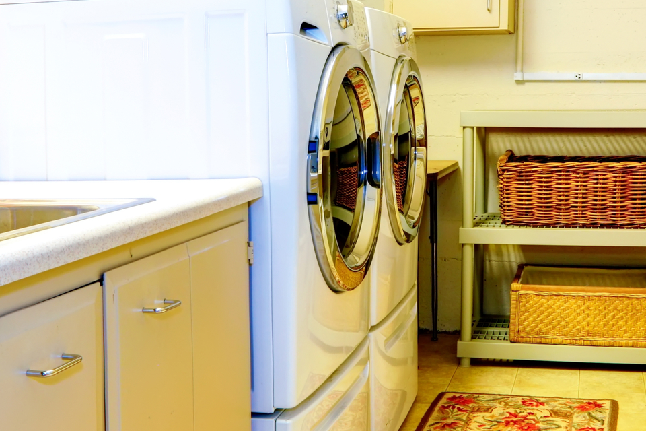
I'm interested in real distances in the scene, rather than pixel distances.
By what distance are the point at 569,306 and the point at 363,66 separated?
1547mm

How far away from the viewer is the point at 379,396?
2324mm

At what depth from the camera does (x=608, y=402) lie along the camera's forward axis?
2.79 metres

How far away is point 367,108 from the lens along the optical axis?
2060 millimetres

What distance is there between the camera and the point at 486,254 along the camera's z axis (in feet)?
12.0

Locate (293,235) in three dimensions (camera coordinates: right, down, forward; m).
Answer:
(-0.05, 0.04, 1.69)

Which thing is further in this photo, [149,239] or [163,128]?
[163,128]

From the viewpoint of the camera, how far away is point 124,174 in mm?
1820

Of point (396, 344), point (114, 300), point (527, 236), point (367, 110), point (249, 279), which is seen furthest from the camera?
point (527, 236)

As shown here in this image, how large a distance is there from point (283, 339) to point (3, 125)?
0.80m

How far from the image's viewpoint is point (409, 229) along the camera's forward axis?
8.31ft

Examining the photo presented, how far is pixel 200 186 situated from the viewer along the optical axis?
1.62 metres

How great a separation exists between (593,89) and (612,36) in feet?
0.81

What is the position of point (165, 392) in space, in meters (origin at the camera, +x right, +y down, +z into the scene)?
(-0.24, 0.28, 1.38)

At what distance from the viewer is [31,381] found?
1091 millimetres

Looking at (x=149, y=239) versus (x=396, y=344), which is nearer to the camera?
(x=149, y=239)

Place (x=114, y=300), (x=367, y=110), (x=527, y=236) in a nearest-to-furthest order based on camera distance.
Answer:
1. (x=114, y=300)
2. (x=367, y=110)
3. (x=527, y=236)

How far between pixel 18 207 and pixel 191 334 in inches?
14.8

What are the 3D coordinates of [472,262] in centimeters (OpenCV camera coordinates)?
(59, 19, 316)

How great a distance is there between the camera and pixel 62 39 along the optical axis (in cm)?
185

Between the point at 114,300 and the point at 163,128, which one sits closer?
the point at 114,300

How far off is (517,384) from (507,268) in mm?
728

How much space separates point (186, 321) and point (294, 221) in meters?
0.33
